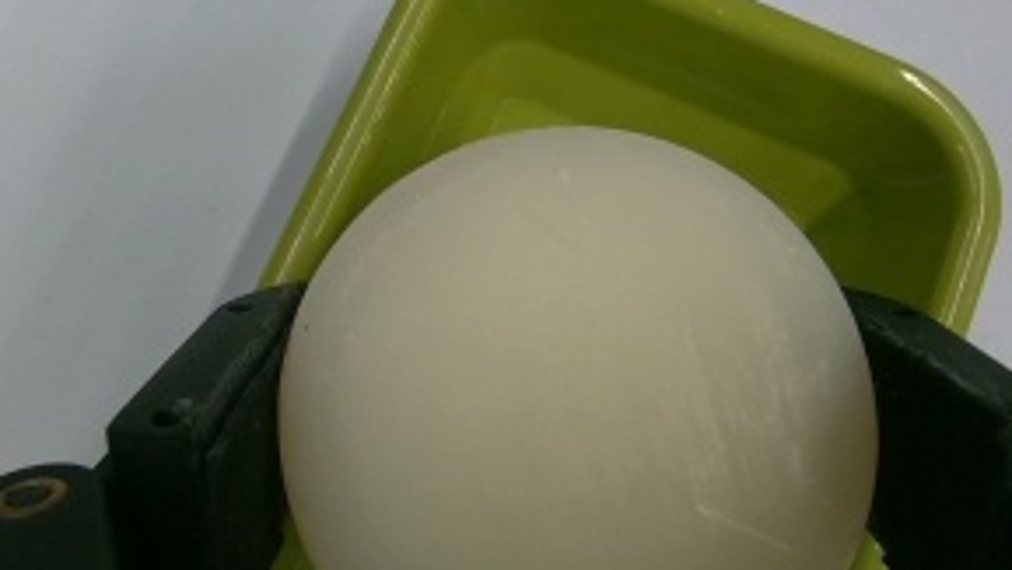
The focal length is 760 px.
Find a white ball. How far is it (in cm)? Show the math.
Location: (579, 403)
Edges: (281, 416), (873, 416)
Size in the image = 873 − 281 = 592 px
Physical size ≈ 6.0 cm
Distance = focal length × physical size / size in the image = 760 × 6.0 / 592 = 7.7 cm
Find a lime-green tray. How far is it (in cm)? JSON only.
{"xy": [548, 33], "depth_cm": 12.4}
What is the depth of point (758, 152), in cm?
12.8
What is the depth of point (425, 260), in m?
0.076
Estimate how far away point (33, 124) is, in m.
0.138
